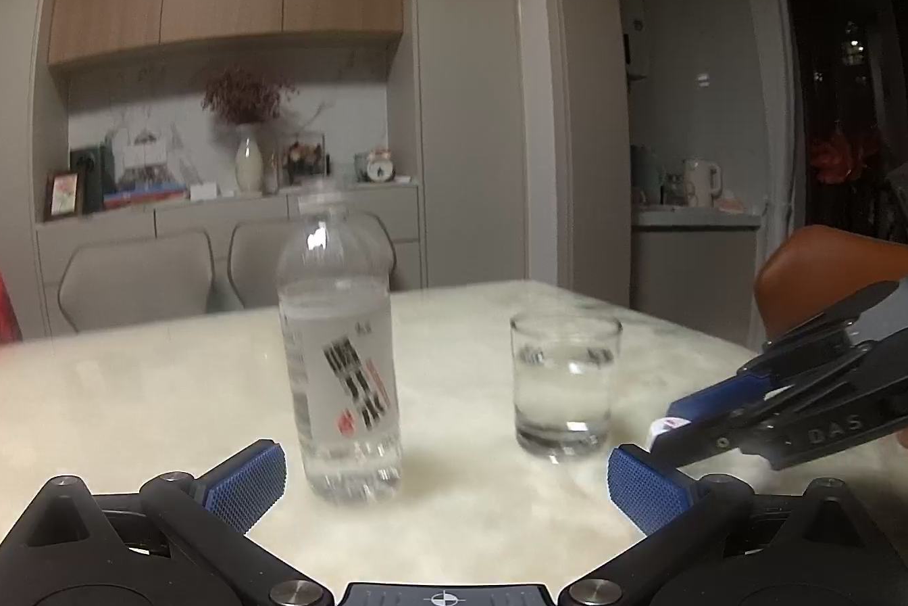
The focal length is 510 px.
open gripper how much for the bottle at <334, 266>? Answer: 5.5 cm
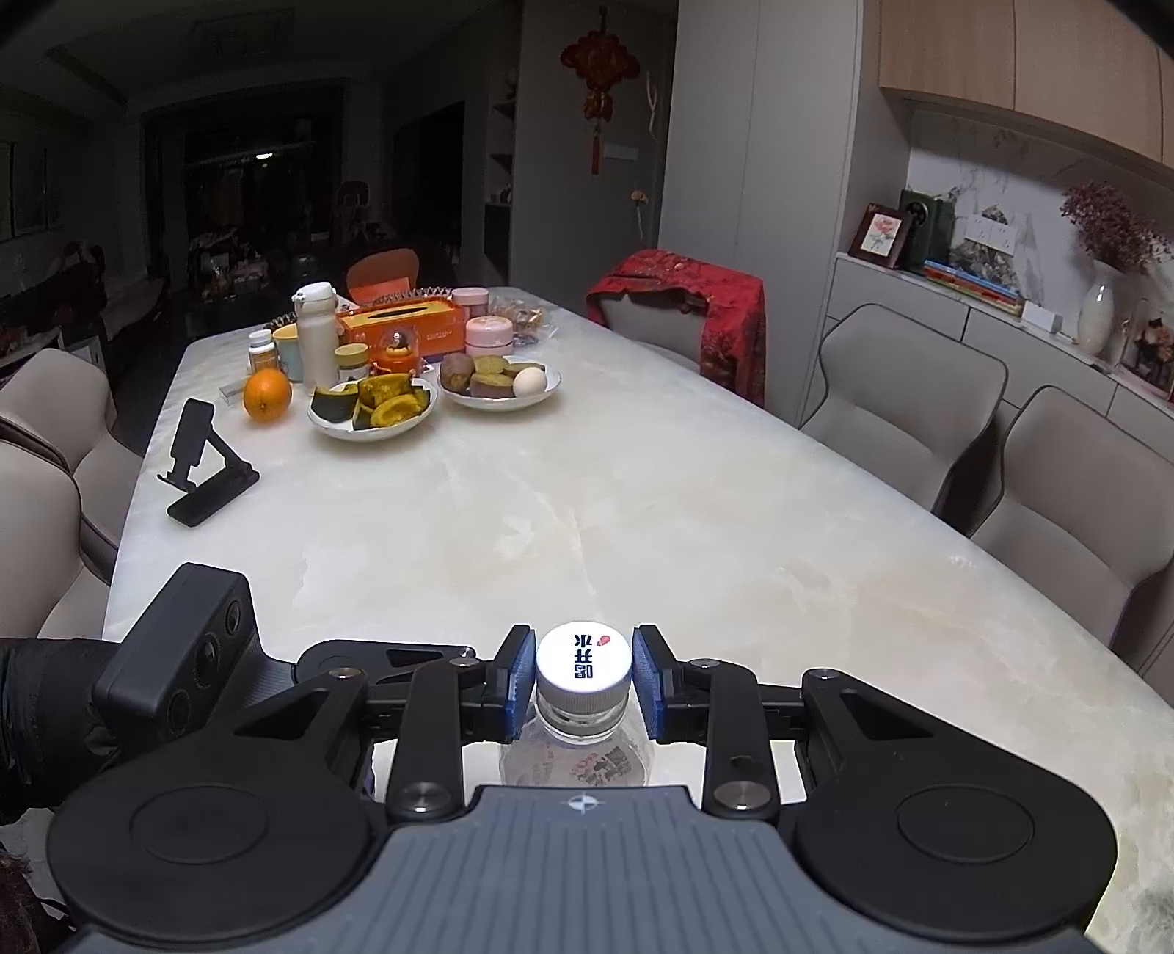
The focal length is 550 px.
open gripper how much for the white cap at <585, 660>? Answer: 2.2 cm
